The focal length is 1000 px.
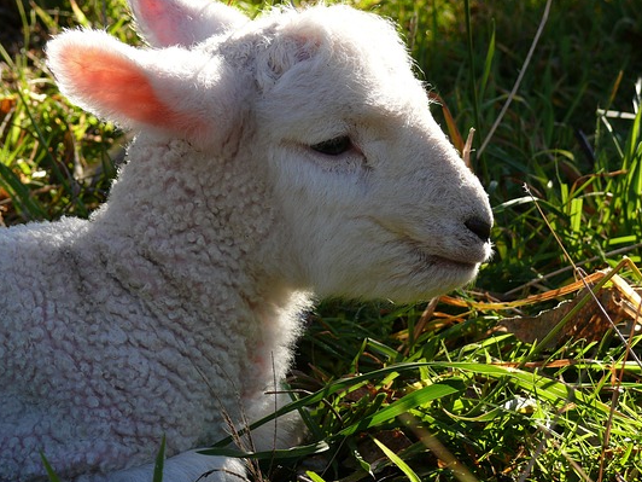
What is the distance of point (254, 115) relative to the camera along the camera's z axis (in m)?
2.75

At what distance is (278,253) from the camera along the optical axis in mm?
2821

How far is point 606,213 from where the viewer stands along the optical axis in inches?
159

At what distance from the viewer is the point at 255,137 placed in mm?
2760

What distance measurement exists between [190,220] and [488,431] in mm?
1102

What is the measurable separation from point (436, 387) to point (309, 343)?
0.82 meters

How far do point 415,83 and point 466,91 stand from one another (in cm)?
191

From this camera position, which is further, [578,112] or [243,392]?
[578,112]

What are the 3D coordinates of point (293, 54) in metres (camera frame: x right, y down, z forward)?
(-0.07, -0.51, 2.75)

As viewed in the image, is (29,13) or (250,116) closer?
(250,116)

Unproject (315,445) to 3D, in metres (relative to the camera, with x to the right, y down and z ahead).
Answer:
(-0.02, 0.59, 2.92)

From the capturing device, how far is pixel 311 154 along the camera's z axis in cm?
271

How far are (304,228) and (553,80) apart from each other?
2.80 m

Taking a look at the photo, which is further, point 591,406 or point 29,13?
point 29,13

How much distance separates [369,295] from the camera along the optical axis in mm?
2874

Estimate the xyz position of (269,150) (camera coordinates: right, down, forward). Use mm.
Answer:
(-141, -248, 2743)

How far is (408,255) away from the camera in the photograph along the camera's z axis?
2764mm

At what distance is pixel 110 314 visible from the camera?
2813 millimetres

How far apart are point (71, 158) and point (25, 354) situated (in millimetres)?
1931

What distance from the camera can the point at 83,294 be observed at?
2.83 meters

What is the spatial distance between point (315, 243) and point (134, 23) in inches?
44.0
